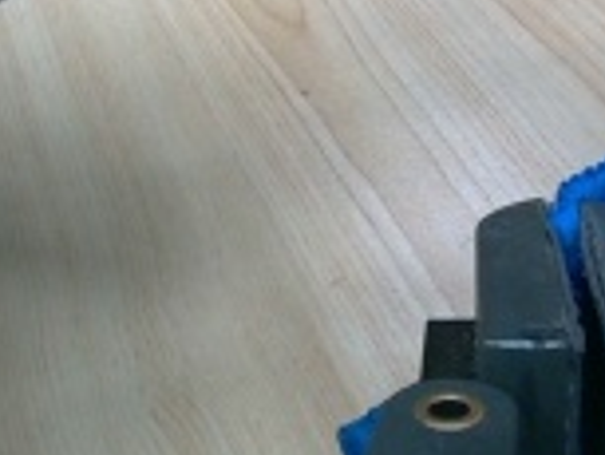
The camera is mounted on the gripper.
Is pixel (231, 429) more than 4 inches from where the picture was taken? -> yes
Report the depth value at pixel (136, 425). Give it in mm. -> about 194 millimeters
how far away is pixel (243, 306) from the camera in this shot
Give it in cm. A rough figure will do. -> about 21 centimeters
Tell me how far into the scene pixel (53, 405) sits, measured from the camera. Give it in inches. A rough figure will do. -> about 8 inches
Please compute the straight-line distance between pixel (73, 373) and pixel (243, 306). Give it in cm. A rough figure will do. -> about 4 centimeters
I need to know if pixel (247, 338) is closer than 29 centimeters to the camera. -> yes
